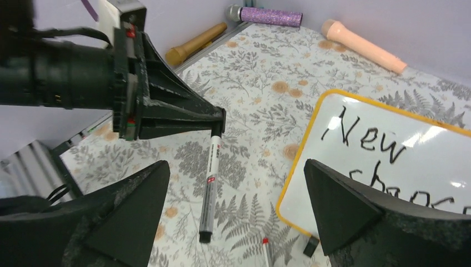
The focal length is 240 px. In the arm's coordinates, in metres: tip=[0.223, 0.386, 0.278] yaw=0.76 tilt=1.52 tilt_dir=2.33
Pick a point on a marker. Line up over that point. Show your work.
Marker: pixel (267, 253)
Spot straight below the gripper: (259, 255)
Error right in the picture ~ 0.012 m
Error up in the picture ~ 0.001 m
Picture right, in the arm's axes = (cos(yaw), sin(yaw)) = (cos(0.76), sin(0.76)) = (0.725, 0.689)
Picture up, in the arm's axes = (-sin(yaw), cos(yaw)) = (-0.689, 0.725)
Move = error right * picture right + error up * picture up = 0.012 * (0.725, 0.689) + 0.001 * (-0.689, 0.725) = (0.008, 0.009) m
Goal = tip + move = (0.223, 0.386) + (0.008, 0.009) = (0.231, 0.395) m
Distance to move = sqrt(0.008**2 + 0.009**2) = 0.012 m
Lined up before the move (within 0.02 m)? 0.012 < 0.02, so yes
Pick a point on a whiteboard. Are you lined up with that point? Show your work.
Whiteboard: pixel (399, 151)
Spot straight below the gripper: (259, 255)
Error right in the picture ~ 0.179 m
Error up in the picture ~ 0.080 m
Picture right, in the arm's axes = (cos(yaw), sin(yaw)) = (cos(0.76), sin(0.76)) = (0.725, 0.689)
Picture up, in the arm's axes = (-sin(yaw), cos(yaw)) = (-0.689, 0.725)
Move = error right * picture right + error up * picture up = 0.179 * (0.725, 0.689) + 0.080 * (-0.689, 0.725) = (0.075, 0.181) m
Goal = tip + move = (0.223, 0.386) + (0.075, 0.181) = (0.298, 0.567) m
Distance to move = sqrt(0.075**2 + 0.181**2) = 0.196 m
Lined up (within 0.02 m)? 0.196 >= 0.02, so no
